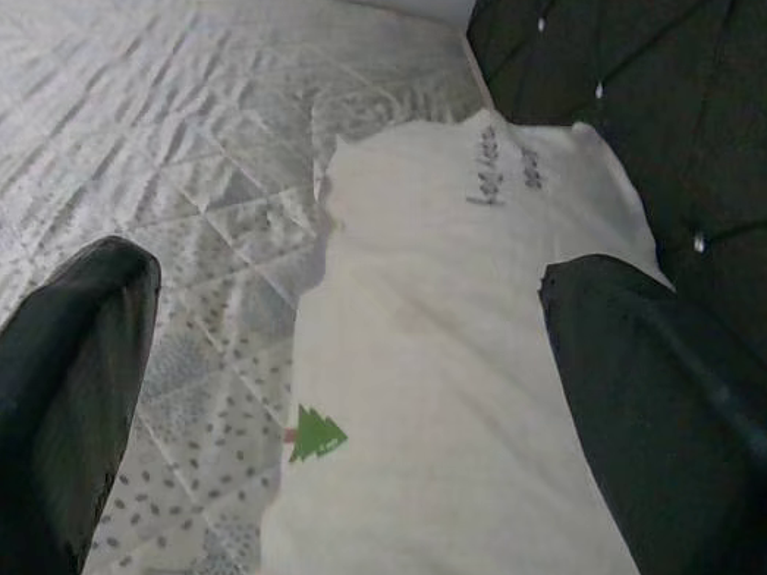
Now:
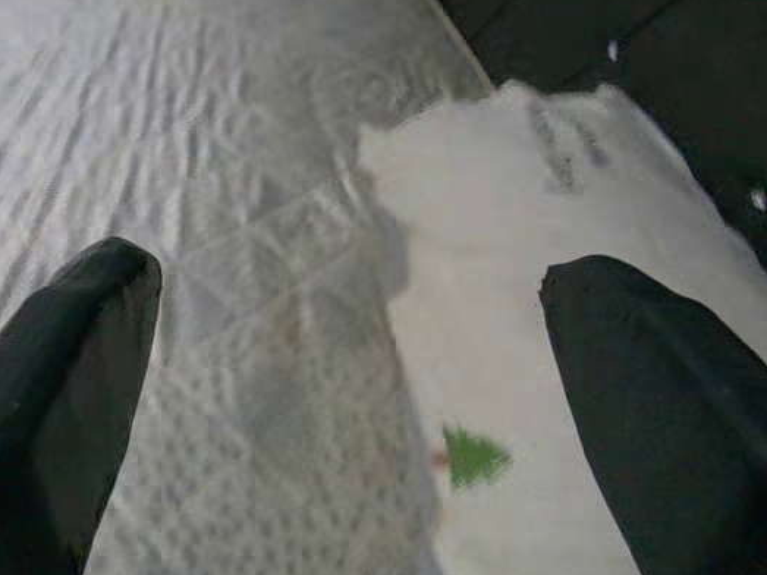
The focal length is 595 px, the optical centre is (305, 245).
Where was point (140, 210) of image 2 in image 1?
[107, 185]
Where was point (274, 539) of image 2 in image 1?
[129, 489]
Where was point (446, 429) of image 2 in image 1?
[301, 407]
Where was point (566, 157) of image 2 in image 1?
[501, 176]
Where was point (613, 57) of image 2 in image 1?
[599, 99]
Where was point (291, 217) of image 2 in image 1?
[250, 213]
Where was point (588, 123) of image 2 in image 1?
[539, 150]
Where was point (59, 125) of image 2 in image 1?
[60, 104]
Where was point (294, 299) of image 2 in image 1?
[227, 284]
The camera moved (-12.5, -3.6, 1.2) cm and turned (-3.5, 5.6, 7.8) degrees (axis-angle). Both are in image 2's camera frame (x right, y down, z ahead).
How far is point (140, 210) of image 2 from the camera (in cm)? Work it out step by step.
Same point in image 1: (107, 185)
Lens distortion: small
With the camera's turn undone = (107, 185) rotated by (3.5, -5.6, -7.8) degrees = (29, 178)
Disparity in x = 29 − 140 = -111 px
Pixels from centre = 29 − 305 = -276 px
Depth = (focal length × move right − pixels from centre × move ahead) ÷ disparity = (595 × (-12.5) − (-276) × 1.2) ÷ (-111) = (-7437.5 − (-331.2)) ÷ (-111) = -7106.3 ÷ (-111) = 64.0 cm
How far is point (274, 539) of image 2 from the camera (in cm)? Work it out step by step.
Same point in image 1: (129, 489)
Lens distortion: small
With the camera's turn undone = (129, 489) rotated by (3.5, -5.6, -7.8) degrees = (102, 480)
Disparity in x = 102 − 274 = -172 px
Pixels from centre = 102 − 305 = -203 px
Depth = (focal length × move right − pixels from centre × move ahead) ÷ disparity = (595 × (-12.5) − (-203) × 1.2) ÷ (-172) = (-7437.5 − (-243.6)) ÷ (-172) = -7193.9 ÷ (-172) = 41.8 cm
